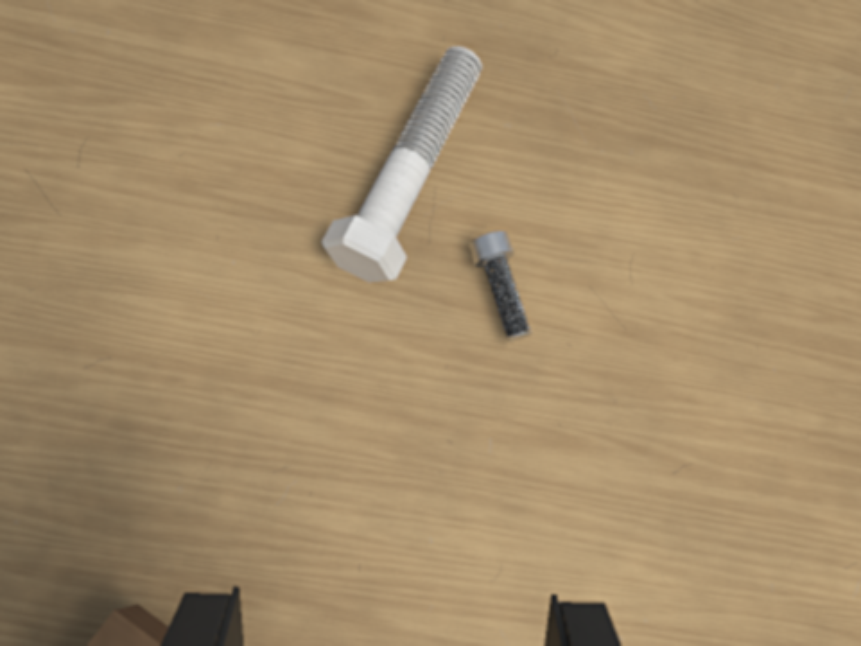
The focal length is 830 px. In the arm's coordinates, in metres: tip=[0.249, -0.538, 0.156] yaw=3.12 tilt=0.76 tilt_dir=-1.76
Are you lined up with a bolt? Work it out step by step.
Bolt: pixel (501, 280)
Where the gripper would land if lowered straight down: (307, 592)
Error right in the picture ≈ 0.078 m
Error up in the picture ≈ 0.135 m
Picture right, in the arm's axes = (cos(yaw), sin(yaw)) = (cos(3.12), sin(3.12)) = (-1.000, 0.022)
Picture up, in the arm's axes = (-sin(yaw), cos(yaw)) = (-0.022, -1.000)
Move = error right × picture right + error up × picture up = 0.078 × (-1.000, 0.022) + 0.135 × (-0.022, -1.000) = (-0.081, -0.133) m
New position = tip + move = (0.249, -0.538) + (-0.081, -0.133) = (0.168, -0.671) m
Length of the move = √((-0.081)² + (-0.133)²) = 0.156 m
Lined up (within 0.02 m)? 0.156 ≥ 0.02, so no
